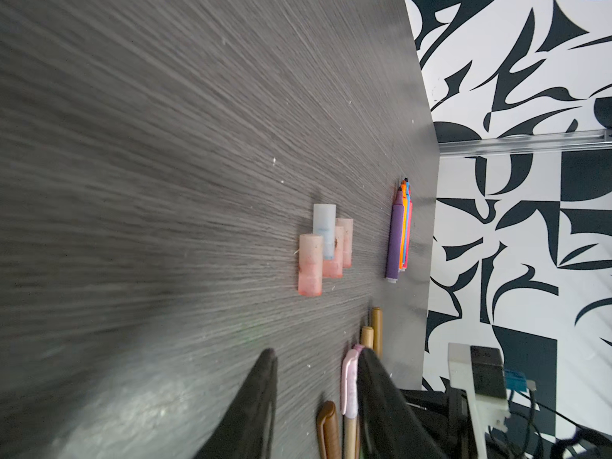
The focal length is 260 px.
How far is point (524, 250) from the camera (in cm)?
70.0
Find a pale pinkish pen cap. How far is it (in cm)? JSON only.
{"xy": [310, 241], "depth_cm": 16.6}
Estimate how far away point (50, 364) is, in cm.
7.1
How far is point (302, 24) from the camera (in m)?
0.16
